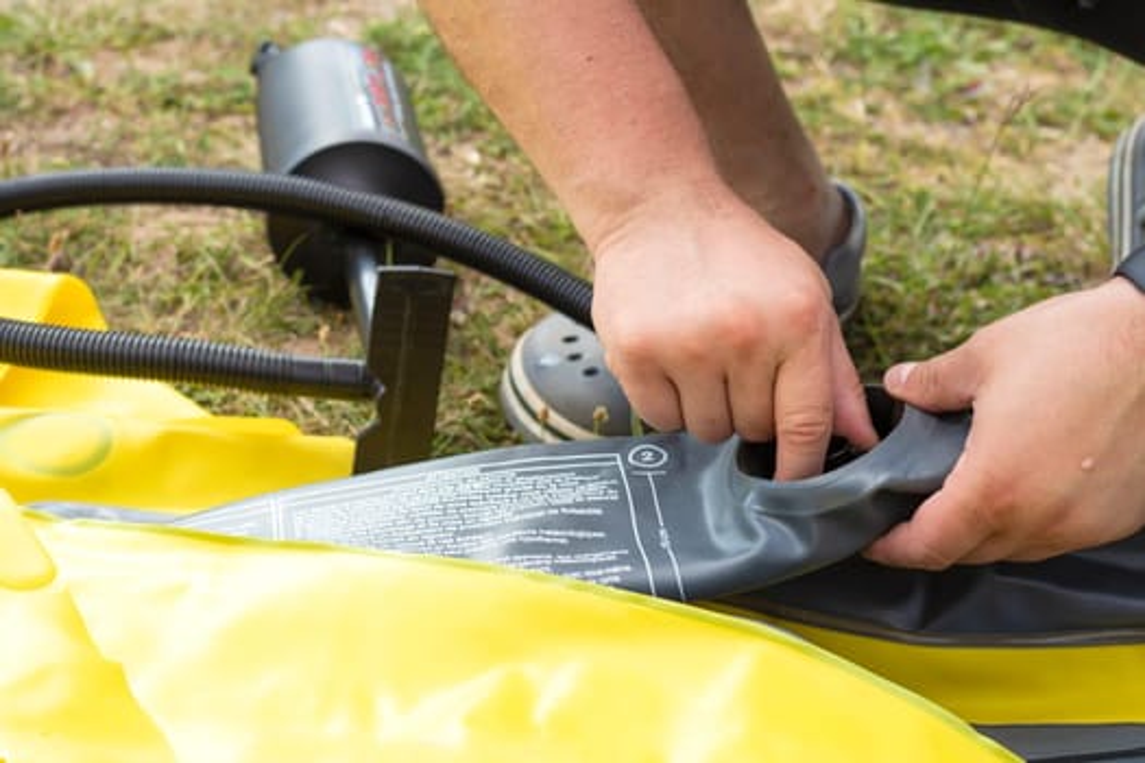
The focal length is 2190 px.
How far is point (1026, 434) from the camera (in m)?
0.97
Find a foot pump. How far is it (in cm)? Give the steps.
Position in the image: (343, 262)
Endpoints: (312, 40), (417, 458)
Size in pixels = sqrt((417 - 312)^2 + (458 - 40)^2) = 431 px
Actual size ≈ 29.0 cm
Depth = focal length * actual size / size in pixels = 2190 * 29.0 / 431 = 147.4 cm
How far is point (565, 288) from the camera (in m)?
1.29
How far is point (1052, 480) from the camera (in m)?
0.97
